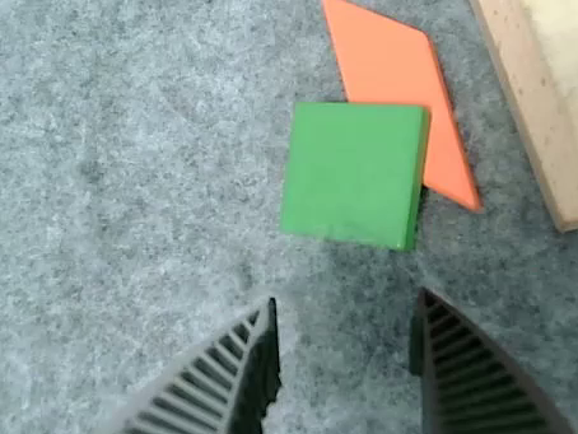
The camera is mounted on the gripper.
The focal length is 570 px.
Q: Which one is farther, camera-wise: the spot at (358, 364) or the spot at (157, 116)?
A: the spot at (157, 116)
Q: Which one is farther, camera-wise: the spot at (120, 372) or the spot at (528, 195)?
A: the spot at (120, 372)
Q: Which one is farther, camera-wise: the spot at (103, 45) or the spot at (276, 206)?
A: the spot at (103, 45)
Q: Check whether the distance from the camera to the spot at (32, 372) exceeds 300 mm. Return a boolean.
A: false
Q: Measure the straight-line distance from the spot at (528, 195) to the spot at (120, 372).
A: approximately 117 mm
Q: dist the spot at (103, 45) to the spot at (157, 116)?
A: approximately 33 mm
